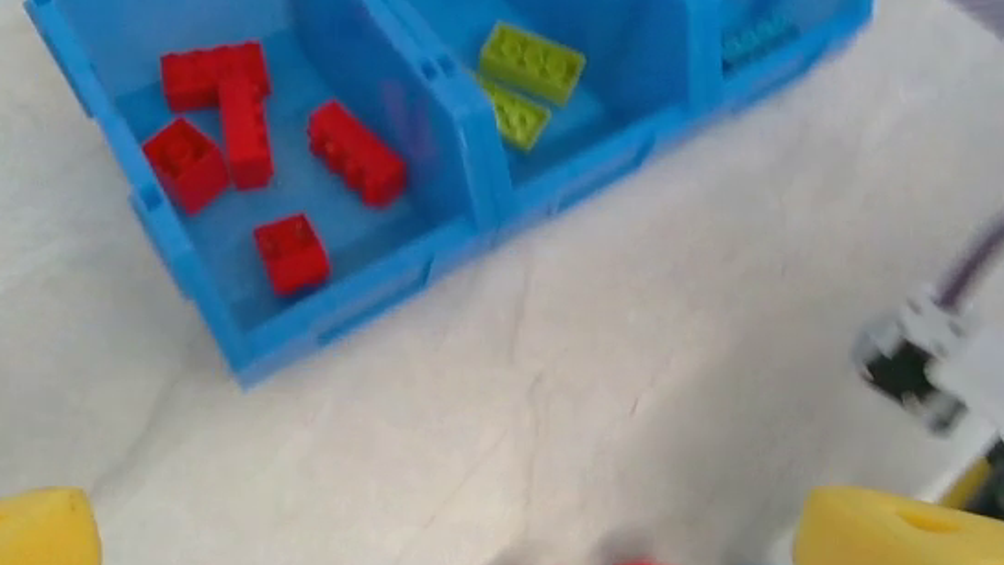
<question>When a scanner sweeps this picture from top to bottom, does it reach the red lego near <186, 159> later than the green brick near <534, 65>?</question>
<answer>Yes.</answer>
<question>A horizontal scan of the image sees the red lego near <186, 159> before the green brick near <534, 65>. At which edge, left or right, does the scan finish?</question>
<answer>Right.</answer>
